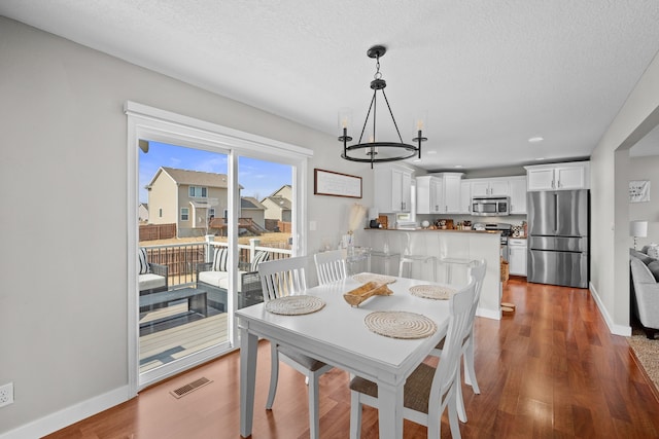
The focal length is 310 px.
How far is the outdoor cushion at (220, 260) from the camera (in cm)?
297.5
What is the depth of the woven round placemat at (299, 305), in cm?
196.3
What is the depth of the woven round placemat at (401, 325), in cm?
163.5
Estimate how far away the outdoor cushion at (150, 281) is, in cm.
249.6
